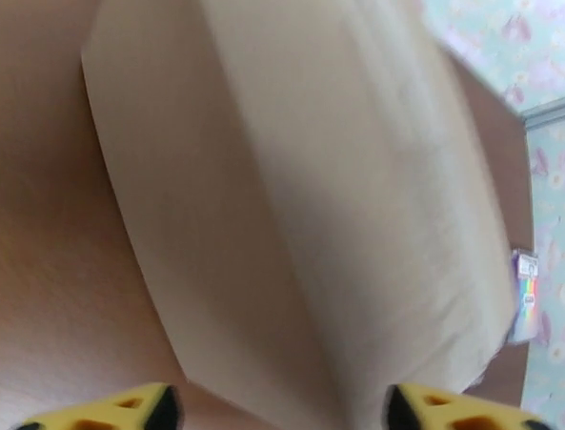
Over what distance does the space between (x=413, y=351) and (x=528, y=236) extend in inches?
22.82

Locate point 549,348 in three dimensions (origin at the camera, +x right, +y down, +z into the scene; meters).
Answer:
(0.475, 0.244, 0.562)

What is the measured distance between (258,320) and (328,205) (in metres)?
0.05

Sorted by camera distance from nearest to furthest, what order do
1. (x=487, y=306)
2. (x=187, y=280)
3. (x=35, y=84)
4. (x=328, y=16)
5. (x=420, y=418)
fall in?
(x=420, y=418) → (x=328, y=16) → (x=487, y=306) → (x=187, y=280) → (x=35, y=84)

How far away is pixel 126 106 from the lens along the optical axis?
0.18 metres

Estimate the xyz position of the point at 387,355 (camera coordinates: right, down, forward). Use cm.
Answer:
(3.3, 4.5, 12.0)

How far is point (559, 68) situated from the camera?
21.26 inches

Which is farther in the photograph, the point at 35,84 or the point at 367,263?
the point at 35,84

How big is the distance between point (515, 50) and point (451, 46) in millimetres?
117

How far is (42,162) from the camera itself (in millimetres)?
216

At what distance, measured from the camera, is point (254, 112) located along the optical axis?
11.1 centimetres

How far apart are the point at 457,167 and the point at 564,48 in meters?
0.58

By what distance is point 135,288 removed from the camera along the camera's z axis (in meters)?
0.24

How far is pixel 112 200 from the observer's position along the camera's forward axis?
0.786 feet

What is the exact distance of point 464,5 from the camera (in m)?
0.48

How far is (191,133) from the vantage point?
135mm

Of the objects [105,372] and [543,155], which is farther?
[543,155]

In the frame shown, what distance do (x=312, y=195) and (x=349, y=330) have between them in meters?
0.04

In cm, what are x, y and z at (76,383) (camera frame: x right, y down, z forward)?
(-12.7, 10.5, 20.6)

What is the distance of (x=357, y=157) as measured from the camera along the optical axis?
120 mm

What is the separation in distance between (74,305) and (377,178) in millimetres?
194

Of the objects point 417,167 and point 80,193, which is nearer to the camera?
point 417,167

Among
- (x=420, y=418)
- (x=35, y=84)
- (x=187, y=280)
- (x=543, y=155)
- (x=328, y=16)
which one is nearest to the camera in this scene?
(x=420, y=418)
